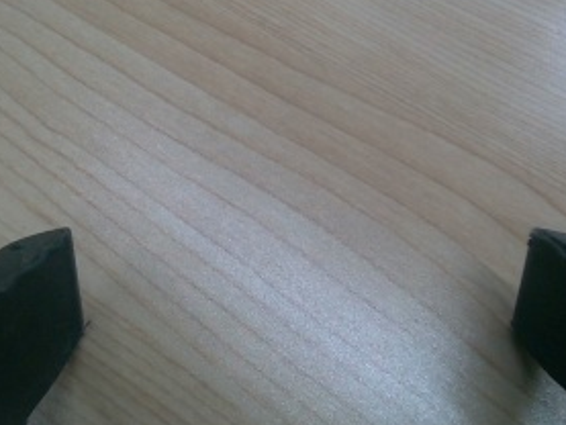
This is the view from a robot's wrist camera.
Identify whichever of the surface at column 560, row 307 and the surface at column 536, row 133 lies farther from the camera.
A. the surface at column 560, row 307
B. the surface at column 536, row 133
B. the surface at column 536, row 133
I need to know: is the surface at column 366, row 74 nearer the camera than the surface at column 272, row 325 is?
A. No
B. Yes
A. No
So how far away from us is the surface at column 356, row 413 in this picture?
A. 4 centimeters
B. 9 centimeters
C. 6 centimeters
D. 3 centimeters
B. 9 centimeters
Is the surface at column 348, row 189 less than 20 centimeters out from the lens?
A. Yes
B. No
A. Yes
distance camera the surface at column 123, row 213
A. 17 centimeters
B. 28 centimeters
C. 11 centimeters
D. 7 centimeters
C. 11 centimeters
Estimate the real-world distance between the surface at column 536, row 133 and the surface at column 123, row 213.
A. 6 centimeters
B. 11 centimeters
B. 11 centimeters
